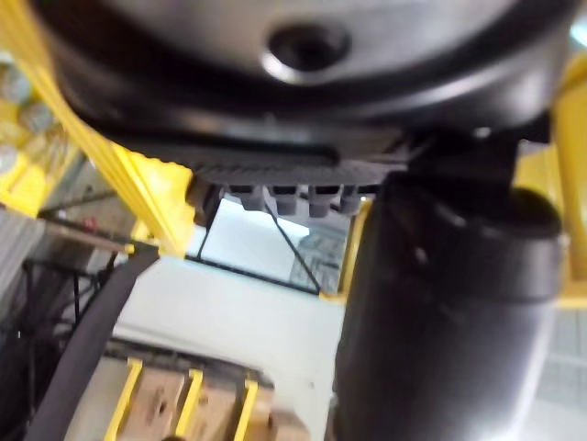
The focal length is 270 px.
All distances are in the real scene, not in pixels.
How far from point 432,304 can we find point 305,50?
0.05m

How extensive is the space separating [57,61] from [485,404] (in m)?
0.10

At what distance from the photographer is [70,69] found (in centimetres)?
4.7

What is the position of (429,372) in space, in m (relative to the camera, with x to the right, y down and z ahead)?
(0.022, 0.024, 0.048)

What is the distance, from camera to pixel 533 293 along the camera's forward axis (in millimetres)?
42

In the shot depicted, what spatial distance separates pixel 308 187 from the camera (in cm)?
10.6

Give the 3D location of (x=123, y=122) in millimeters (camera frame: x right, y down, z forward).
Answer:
(-35, -22, 53)

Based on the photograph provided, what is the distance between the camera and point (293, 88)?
4.7 centimetres

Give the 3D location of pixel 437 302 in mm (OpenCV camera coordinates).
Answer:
(22, 11, 46)

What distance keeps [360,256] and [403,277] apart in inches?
0.50

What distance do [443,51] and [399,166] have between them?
2.4 cm

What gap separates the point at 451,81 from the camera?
0.04 metres

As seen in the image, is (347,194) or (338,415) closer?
(338,415)

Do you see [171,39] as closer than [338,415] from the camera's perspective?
Yes

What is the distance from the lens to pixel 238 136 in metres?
0.06

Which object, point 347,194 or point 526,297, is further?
point 347,194

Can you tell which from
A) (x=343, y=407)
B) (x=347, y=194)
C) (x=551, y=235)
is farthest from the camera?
(x=347, y=194)

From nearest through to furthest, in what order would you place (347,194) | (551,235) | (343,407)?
(551,235), (343,407), (347,194)

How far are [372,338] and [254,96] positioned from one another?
0.05m

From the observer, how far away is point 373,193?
11.0cm

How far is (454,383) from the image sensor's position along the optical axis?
47 millimetres

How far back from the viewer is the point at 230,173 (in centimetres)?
7.7

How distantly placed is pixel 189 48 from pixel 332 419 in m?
0.09
